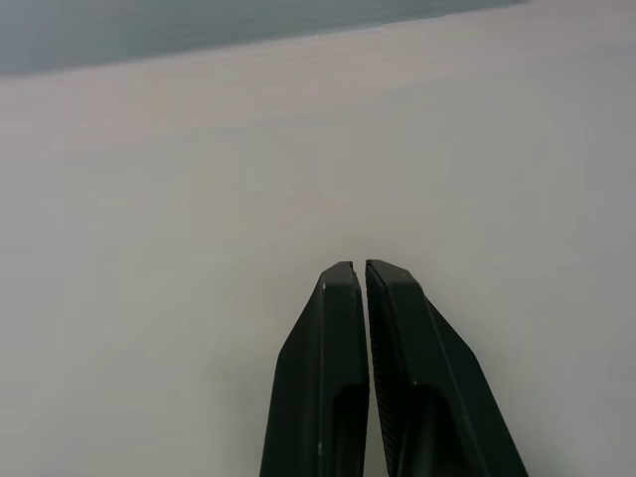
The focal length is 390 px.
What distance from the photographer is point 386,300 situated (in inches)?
2.88

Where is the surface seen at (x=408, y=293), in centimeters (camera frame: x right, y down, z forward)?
(1.7, 1.0, 7.4)

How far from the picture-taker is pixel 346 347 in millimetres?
63

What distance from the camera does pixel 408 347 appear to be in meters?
0.063

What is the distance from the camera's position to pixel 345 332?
66 millimetres

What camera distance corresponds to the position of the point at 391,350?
6.7 centimetres

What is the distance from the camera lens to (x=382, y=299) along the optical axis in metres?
0.075

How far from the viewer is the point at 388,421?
7.0 cm

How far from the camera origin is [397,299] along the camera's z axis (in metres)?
0.072

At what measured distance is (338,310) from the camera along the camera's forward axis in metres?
0.070
